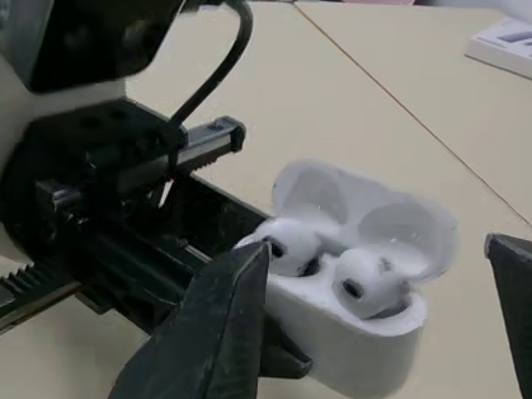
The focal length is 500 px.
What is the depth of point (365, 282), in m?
0.108
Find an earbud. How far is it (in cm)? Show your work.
Position in the image: (368, 286)
Edges: (339, 256), (392, 310)
Apparent size = √((392 − 339)² + (310 − 256)²) = 76 px
Actual size ≈ 1.7 cm
Distance from the camera = focal length × actual size / apparent size = 500 × 1.7 / 76 = 11.2 cm
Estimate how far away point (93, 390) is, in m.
0.212
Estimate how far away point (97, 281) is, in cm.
14.0
